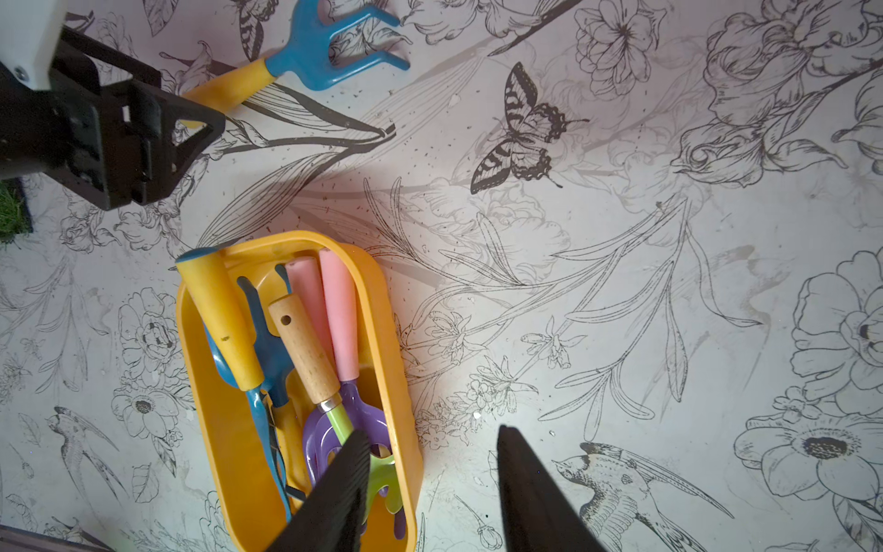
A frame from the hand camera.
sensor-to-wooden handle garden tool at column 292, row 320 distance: 23 centimetres.
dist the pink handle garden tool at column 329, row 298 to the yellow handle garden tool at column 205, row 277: 8 centimetres.
